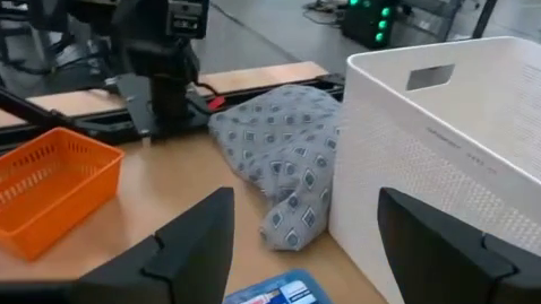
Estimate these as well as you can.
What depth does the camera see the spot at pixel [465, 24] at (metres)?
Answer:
About 3.34 metres.
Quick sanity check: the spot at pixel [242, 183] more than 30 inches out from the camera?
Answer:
No.
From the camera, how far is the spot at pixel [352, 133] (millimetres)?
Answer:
About 359 millimetres.
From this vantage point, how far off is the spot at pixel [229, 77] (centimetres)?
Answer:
About 78 centimetres.
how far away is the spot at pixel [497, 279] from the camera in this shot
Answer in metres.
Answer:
About 0.06 metres.
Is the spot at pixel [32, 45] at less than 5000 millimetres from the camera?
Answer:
Yes.
